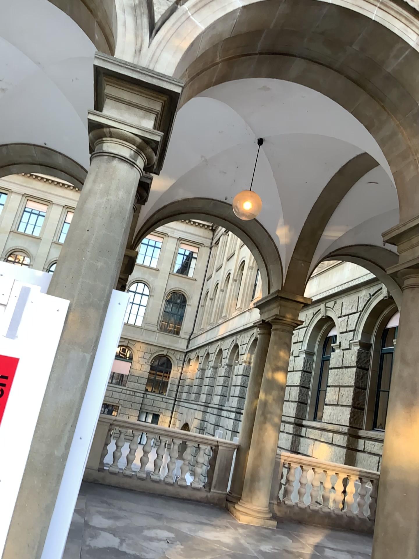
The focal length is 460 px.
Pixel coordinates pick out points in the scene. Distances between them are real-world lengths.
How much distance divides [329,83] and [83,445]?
4.04 meters

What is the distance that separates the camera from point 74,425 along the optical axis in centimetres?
295

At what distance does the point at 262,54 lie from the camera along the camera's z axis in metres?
4.44

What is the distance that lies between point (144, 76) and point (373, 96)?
2519 mm

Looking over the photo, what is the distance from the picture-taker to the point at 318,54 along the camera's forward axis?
14.6ft

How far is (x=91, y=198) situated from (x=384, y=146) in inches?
128

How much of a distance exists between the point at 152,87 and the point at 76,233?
114 centimetres

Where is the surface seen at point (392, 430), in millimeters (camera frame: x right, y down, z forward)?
(1552, 1320, 3916)

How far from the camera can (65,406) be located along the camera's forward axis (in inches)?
110

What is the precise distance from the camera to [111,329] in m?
3.21

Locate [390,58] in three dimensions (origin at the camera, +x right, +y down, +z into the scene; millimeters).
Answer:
(1609, -1897, 4109)

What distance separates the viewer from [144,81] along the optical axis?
314cm

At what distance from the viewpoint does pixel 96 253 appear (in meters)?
2.98

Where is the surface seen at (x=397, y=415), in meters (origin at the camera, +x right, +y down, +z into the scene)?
(1.58, 1.18, 3.89)

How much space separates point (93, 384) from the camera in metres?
2.96

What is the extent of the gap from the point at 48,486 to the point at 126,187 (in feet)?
6.21

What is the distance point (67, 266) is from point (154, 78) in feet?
4.60

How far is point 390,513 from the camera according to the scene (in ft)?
12.6
